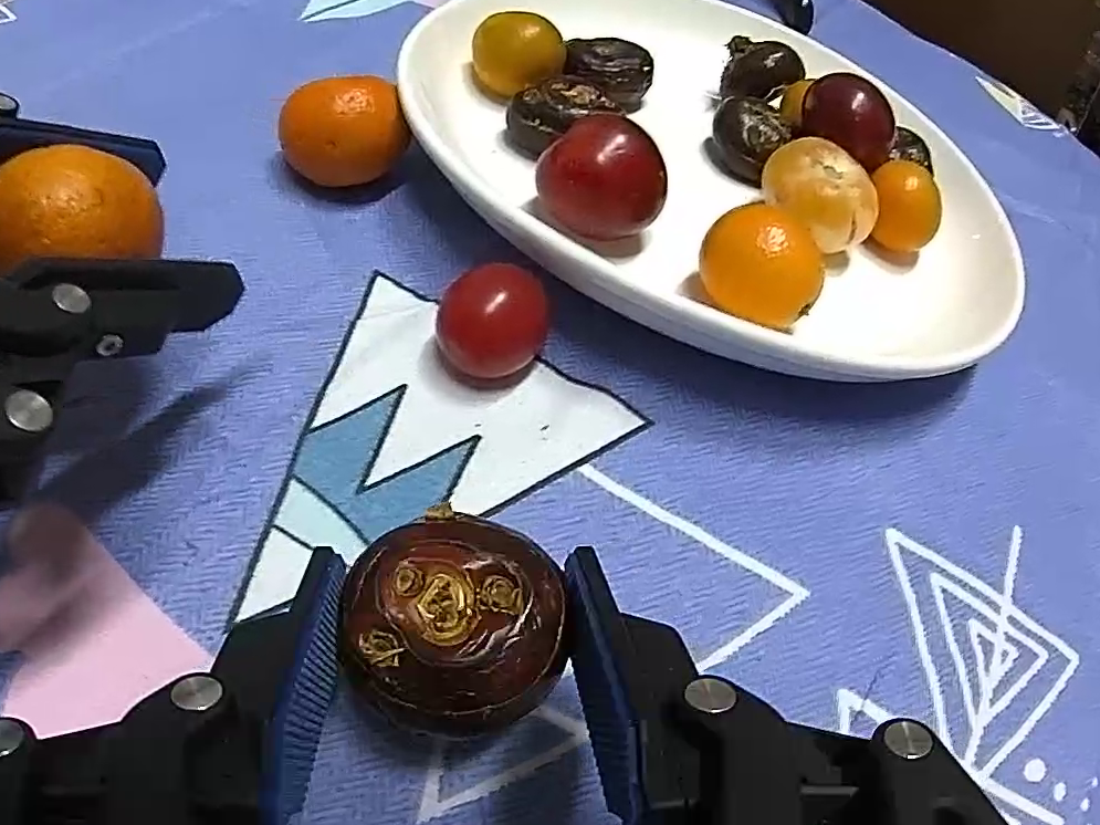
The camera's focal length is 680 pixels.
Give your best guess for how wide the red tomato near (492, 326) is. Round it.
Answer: ~0.03 m
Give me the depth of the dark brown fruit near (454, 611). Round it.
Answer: ~0.10 m
